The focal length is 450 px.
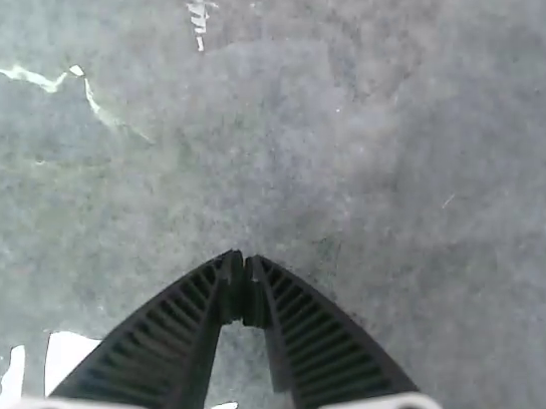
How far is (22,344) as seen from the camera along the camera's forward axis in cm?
13.9

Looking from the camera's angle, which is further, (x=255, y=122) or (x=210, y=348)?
(x=255, y=122)

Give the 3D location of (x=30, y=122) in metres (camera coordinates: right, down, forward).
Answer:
(-0.078, -0.026, 0.146)

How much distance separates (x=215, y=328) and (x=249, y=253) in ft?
0.109

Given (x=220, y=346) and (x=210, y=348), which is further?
(x=220, y=346)

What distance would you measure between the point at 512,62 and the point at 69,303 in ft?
0.520

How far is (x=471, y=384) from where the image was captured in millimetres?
134

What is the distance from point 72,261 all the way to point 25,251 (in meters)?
0.015

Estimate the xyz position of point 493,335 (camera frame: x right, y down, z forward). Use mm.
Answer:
(66, 39, 135)

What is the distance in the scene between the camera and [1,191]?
0.472ft

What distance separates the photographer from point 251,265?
12.6cm

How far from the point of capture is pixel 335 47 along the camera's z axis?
146mm

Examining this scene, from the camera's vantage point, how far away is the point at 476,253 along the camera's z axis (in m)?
0.138

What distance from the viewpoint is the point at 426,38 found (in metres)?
0.146

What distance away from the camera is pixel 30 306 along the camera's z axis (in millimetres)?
140

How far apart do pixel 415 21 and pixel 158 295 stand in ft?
0.382

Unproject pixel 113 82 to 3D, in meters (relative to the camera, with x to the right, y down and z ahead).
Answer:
(-0.052, -0.040, 0.147)

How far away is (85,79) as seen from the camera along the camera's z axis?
5.80 inches

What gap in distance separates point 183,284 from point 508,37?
0.419 feet

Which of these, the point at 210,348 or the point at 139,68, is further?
the point at 139,68

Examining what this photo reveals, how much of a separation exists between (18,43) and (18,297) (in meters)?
0.082
